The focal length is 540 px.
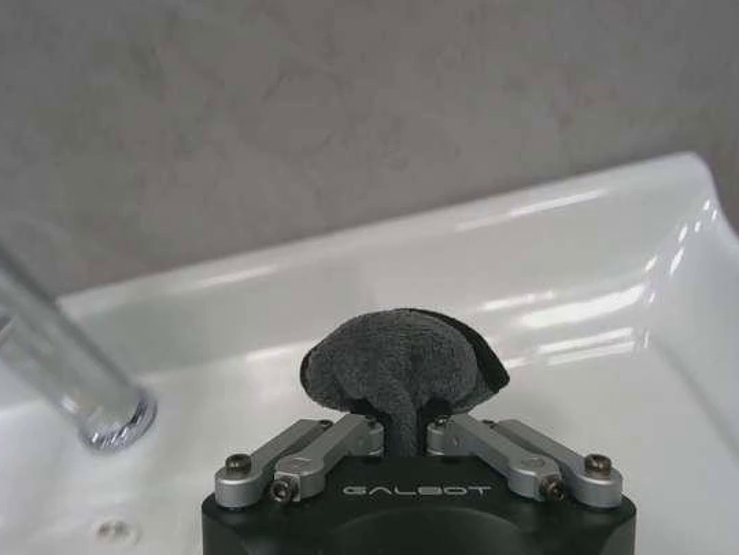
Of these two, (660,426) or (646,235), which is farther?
(646,235)

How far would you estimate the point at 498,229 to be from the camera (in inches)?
13.01

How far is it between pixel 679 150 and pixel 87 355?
1.263ft

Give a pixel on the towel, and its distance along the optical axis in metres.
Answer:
(399, 356), 0.179 metres

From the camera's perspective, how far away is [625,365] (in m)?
0.306

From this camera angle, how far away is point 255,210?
33.8cm

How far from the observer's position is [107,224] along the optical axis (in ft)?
1.100

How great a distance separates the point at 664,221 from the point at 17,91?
37.2 centimetres

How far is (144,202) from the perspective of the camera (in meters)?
0.328

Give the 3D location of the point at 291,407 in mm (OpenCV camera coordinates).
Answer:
(-50, 83, 339)

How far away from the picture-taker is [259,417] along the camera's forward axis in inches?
13.34

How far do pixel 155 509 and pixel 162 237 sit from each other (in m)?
0.168

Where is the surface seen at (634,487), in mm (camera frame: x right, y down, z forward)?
(127, 101, 254)

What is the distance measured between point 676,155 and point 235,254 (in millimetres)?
290

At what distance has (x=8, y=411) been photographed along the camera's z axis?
38.4 centimetres

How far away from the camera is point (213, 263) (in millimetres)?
353

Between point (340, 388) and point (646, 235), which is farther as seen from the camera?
point (646, 235)

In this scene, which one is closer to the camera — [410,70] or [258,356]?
[410,70]

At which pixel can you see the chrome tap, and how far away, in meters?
[36,351], 0.287 meters
